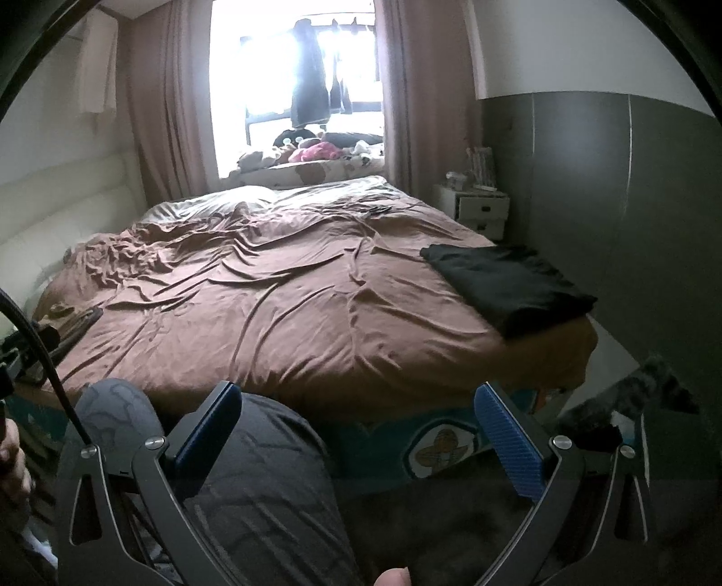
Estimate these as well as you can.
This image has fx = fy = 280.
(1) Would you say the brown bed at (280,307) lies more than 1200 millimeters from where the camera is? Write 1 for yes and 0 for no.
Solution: 0
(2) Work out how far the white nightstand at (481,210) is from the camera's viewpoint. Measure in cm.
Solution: Approximately 185.5 centimeters.
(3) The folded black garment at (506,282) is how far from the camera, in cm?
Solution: Its depth is about 51.5 centimeters.
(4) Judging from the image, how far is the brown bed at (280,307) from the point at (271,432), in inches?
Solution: Straight line: 11.4 inches.
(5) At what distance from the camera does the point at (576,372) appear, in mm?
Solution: The depth is 456 millimeters.
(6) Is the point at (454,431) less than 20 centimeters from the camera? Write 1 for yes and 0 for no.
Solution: 0
